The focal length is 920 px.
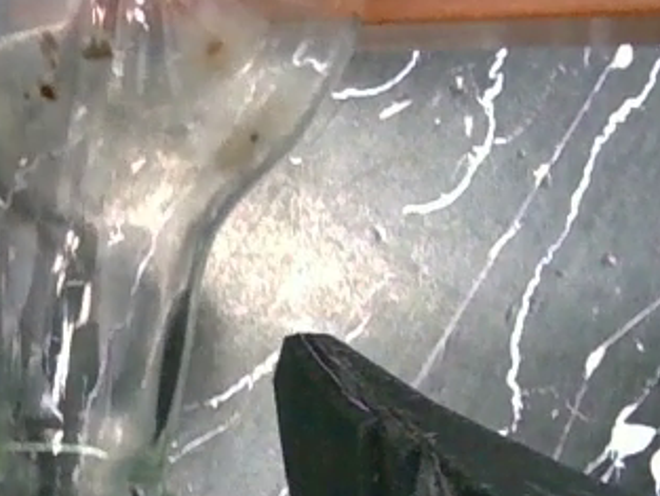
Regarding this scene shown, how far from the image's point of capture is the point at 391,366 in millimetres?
202

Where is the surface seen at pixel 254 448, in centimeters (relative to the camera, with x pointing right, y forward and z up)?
(-1.6, 19.4, -4.2)

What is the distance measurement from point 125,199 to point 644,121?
14.6 cm

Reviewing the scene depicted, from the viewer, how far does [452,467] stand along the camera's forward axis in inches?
3.63

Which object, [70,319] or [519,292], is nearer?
[70,319]

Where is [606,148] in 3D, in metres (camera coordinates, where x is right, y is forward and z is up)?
(0.057, 0.215, 0.021)

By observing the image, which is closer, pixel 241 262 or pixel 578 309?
pixel 241 262

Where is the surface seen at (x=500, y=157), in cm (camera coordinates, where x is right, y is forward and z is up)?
(3.4, 20.7, 1.9)

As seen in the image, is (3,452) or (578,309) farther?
(578,309)

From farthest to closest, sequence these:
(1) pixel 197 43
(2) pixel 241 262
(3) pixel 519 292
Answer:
(3) pixel 519 292 → (2) pixel 241 262 → (1) pixel 197 43

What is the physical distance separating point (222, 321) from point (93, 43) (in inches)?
4.09

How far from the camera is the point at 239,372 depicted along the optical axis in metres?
0.19

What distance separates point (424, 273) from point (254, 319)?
38mm

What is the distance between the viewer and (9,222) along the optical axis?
10.1 centimetres

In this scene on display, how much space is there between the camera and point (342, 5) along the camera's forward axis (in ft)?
0.39

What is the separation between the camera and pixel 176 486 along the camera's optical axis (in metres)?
0.19

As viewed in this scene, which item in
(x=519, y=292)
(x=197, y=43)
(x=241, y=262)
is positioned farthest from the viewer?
(x=519, y=292)

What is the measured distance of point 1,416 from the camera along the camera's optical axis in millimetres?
107

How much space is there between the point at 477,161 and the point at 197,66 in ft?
0.38

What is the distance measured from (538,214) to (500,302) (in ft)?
0.07

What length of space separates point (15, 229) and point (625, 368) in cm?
15.6

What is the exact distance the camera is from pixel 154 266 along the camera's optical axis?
0.357 ft

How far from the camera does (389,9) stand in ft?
0.42
